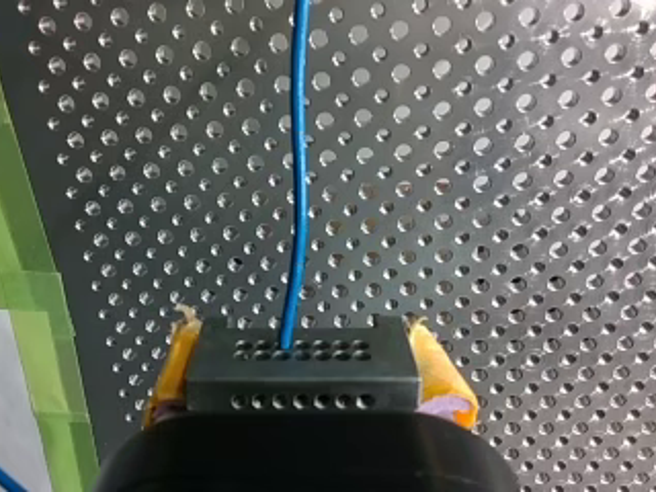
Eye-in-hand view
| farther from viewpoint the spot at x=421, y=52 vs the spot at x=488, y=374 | spot at x=488, y=374 |
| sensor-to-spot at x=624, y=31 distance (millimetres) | 301 |
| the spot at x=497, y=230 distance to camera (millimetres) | 343 |
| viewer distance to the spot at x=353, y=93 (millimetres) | 319 |
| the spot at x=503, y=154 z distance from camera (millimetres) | 327 |
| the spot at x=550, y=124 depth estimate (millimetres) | 321 |
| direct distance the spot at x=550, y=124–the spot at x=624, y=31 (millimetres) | 51 |
